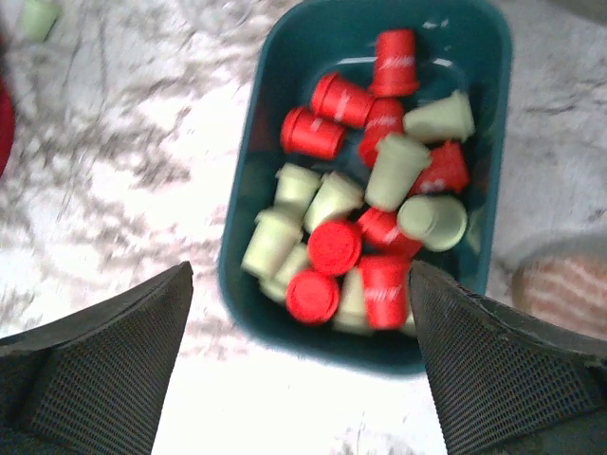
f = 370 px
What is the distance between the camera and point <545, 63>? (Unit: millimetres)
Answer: It's 268 mm away.
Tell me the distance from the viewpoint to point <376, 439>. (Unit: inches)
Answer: It's roughly 10.5 in from the lens.
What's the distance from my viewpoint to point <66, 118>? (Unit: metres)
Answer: It's 0.406 m away.
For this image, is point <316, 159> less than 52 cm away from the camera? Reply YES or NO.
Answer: YES
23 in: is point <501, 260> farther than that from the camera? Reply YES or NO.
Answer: NO
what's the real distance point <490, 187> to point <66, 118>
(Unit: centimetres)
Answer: ~42.8 cm
